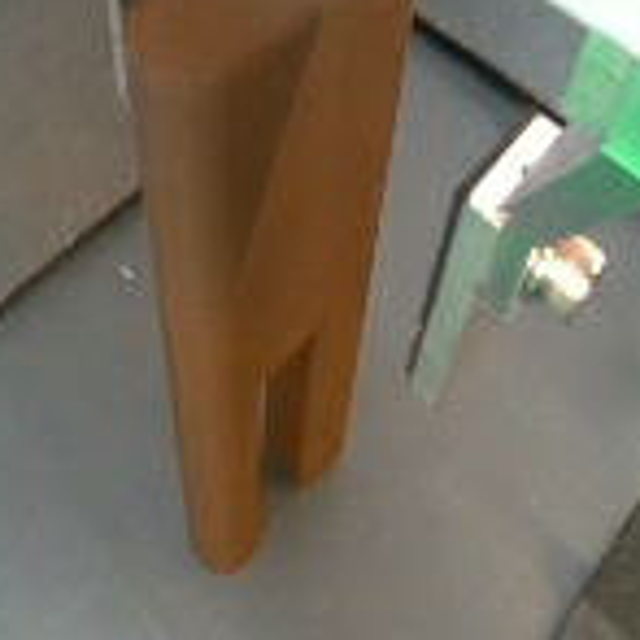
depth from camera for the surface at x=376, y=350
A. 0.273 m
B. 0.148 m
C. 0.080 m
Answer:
A
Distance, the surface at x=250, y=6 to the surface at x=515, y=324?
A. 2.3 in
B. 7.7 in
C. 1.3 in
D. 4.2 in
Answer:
B
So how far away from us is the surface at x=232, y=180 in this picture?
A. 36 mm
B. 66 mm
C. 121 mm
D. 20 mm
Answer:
C
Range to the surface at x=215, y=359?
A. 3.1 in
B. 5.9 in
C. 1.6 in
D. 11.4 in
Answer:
B
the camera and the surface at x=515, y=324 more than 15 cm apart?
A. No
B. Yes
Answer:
B
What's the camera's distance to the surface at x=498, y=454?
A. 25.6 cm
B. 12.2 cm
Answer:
A
